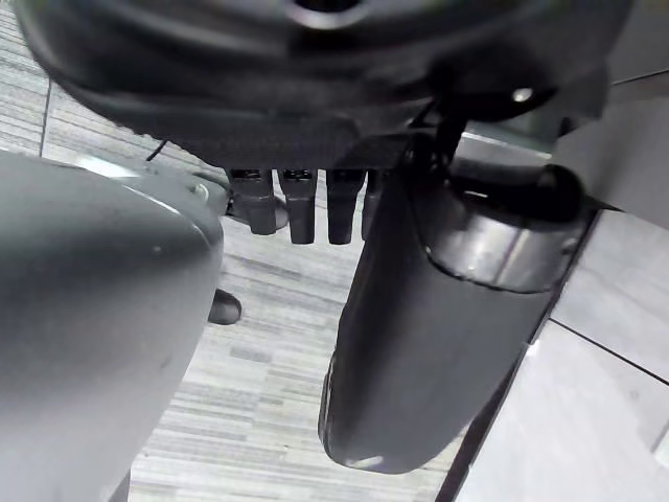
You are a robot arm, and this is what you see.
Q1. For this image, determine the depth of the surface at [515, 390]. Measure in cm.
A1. 79.4 centimeters.

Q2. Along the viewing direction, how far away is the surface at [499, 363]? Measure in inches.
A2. 2.7 inches.

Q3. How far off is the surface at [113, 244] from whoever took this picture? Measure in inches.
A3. 5.5 inches.

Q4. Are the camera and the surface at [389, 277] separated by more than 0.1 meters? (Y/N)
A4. N.

